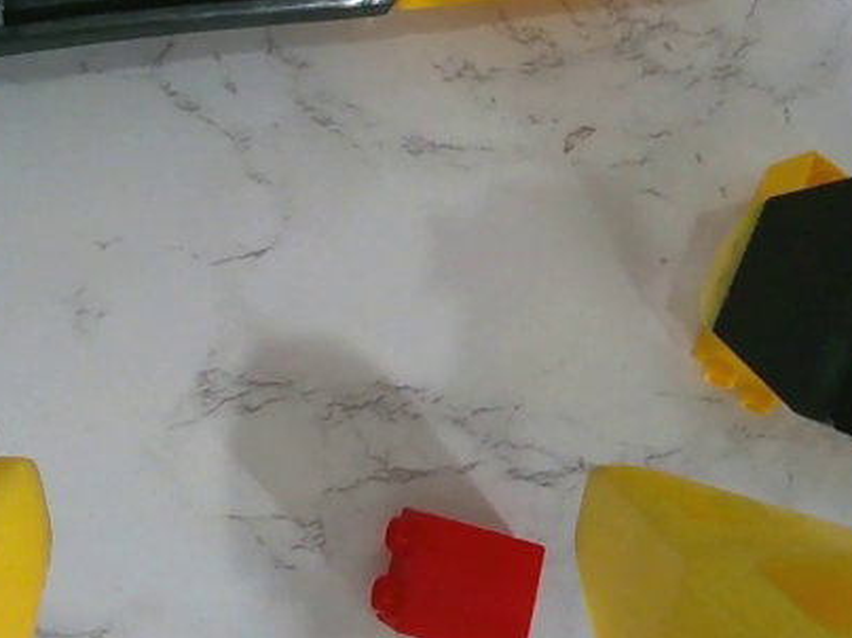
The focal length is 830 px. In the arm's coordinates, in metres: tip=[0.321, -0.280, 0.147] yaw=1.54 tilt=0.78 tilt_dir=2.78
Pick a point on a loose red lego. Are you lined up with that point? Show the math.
Loose red lego: at (461, 584)
Spot straight below the gripper: (164, 457)
Offset right in the picture ≈ 0.078 m
Offset up in the picture ≈ -0.032 m
Picture right, in the arm's axes = (cos(yaw), sin(yaw)) = (cos(1.54), sin(1.54)) = (0.031, 1.000)
Picture up, in the arm's axes = (-sin(yaw), cos(yaw)) = (-1.000, 0.031)
Move = offset right × picture right + offset up × picture up = 0.078 × (0.031, 1.000) + (-0.032) × (-1.000, 0.031) = (0.034, 0.077) m
Goal = tip + move = (0.321, -0.280) + (0.034, 0.077) = (0.355, -0.203) m
Distance to move = √(0.034² + 0.077²) = 0.084 m
Lined up (within 0.02 m)? 0.084 ≥ 0.02, so no
